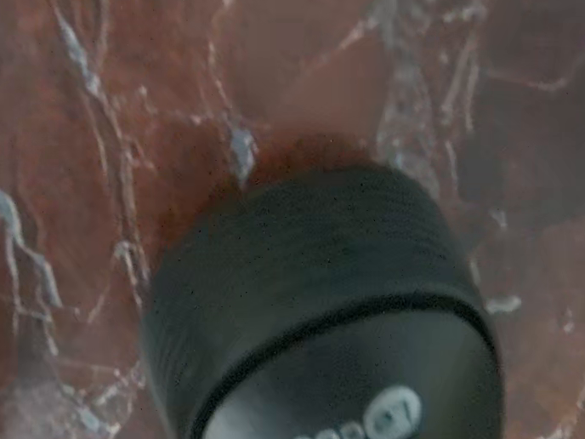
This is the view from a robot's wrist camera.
Does point <375, 82> lie farther from the camera than point <246, 280>? -> yes
Work out how far point <62, 72> is from the camera's viewpoint. In cm, please. No need to be exact. -> 8 cm
Give me the range from the camera to point <191, 318>. In cm, please. No need to be exact. -> 8 cm
Distance of point <472, 37> from the lens? In cm, please. No need to be exact. -> 10 cm
Check which of point <439, 23> and point <284, 369> is farther from the camera. -> point <439, 23>
distance from point <62, 72> to point <246, 280>? In cm, please. No need to be exact. -> 4 cm
